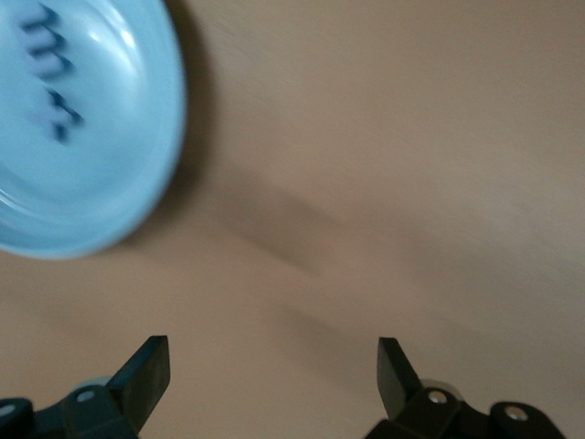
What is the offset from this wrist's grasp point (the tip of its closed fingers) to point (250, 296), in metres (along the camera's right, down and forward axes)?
(-0.019, -0.014, 0.071)

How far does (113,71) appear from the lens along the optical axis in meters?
0.206

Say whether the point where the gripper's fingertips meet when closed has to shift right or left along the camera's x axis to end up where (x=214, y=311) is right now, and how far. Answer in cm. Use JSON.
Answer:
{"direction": "left", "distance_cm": 4.5}

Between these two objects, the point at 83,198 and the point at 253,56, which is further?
the point at 83,198

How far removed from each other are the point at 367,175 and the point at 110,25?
17.1 centimetres

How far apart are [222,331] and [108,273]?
8.9 centimetres

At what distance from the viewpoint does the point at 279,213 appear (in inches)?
8.63

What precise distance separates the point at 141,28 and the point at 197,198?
0.325 ft

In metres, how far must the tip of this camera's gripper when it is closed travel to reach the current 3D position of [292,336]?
0.076

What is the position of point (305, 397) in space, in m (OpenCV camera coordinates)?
(0.007, 0.123, 0.249)

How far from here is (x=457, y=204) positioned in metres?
0.205

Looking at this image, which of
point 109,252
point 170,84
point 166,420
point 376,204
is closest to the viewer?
point 170,84

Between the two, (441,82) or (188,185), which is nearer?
(441,82)

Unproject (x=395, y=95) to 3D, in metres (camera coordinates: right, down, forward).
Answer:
(0.055, -0.071, 0.195)

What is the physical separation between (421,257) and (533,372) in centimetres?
10.6

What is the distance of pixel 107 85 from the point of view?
0.209 m

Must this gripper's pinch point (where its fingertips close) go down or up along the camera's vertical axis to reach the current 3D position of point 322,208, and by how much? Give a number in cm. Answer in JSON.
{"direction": "up", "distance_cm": 7.1}

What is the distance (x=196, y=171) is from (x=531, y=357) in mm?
240

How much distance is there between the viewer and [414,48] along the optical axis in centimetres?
18.8

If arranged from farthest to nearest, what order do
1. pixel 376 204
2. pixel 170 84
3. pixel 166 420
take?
pixel 166 420 > pixel 376 204 > pixel 170 84

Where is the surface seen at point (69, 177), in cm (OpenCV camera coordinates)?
(-14.6, -2.9, 22.6)

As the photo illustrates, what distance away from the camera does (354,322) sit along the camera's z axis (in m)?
0.231

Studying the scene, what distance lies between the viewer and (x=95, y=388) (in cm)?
10.8

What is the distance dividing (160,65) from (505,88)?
0.615ft

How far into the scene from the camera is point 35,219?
23.1 cm

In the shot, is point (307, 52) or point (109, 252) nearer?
point (307, 52)

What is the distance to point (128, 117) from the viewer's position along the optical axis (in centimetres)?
21.1
